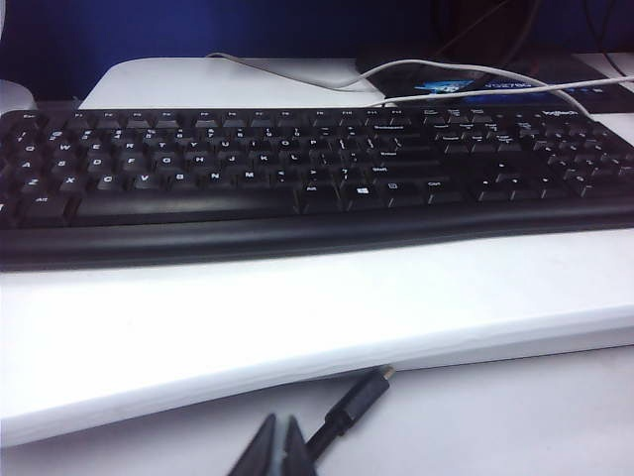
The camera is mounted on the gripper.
- For this image, determine the depth of the loose black connector at (355,402). Tell me briefly.
- Looks like 208 millimetres.
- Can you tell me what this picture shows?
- A wide computer accessory with many labelled keys rests on a white raised surface, with pale cables behind it and a dark cable plug near the gripper at the bottom.
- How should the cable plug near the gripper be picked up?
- Grip it gently by its plastic body rather than by the metal tip or the cord.
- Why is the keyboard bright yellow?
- The keyboard isn't yellow; it's black.
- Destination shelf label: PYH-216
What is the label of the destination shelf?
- The destination shelf label is PYH-216.
- What's the depth to the keyboard at (296,169)? Tell me briefly.
- Depth: 268 millimetres.
